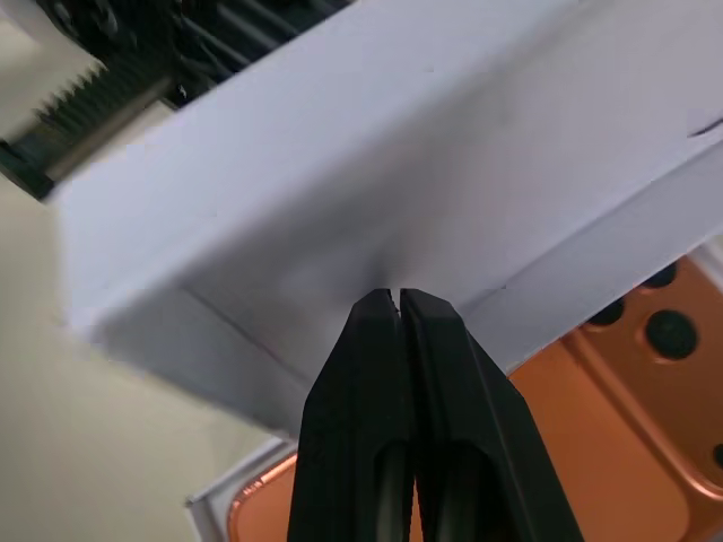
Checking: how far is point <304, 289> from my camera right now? 8.4 centimeters or so.
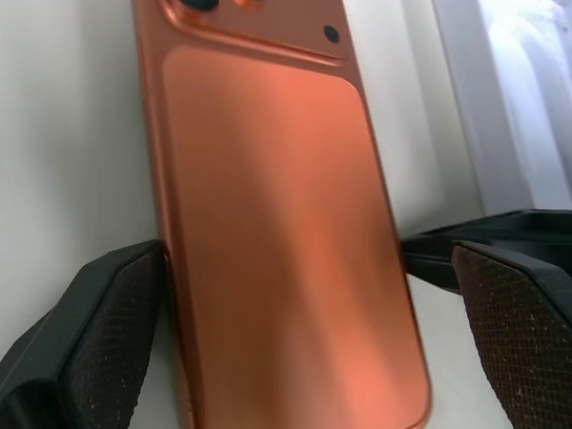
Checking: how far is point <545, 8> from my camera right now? 24.2 centimeters or so.
